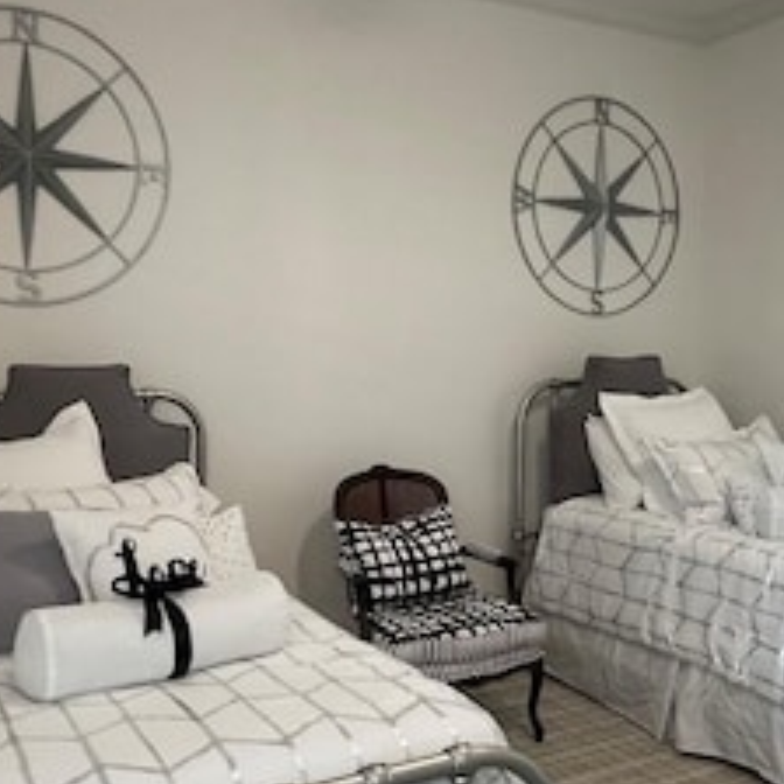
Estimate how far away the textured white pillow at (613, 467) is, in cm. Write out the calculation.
Opposite edges: (589, 414), (632, 509)
Actual size ≈ 41.6 cm
Size in pixels = √((632 - 589)² + (509 - 414)²) = 104 px
Focal length ≈ 890 px
Distance from the camera = focal length × actual size / size in pixels = 890 × 41.6 / 104 = 356.0 cm
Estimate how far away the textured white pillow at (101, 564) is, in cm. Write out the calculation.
Opposite edges: (64, 559), (202, 529)
Actual size ≈ 30.4 cm
Size in pixels = √((202 - 64)² + (559 - 529)²) = 141 px
Distance from the camera = focal length × actual size / size in pixels = 890 × 30.4 / 141 = 191.9 cm
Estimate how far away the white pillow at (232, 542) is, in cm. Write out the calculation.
Opposite edges: (221, 506), (238, 576)
Actual size ≈ 18.7 cm
Size in pixels = √((238 - 221)² + (576 - 506)²) = 72 px
Distance from the camera = focal length × actual size / size in pixels = 890 × 18.7 / 72 = 231.2 cm
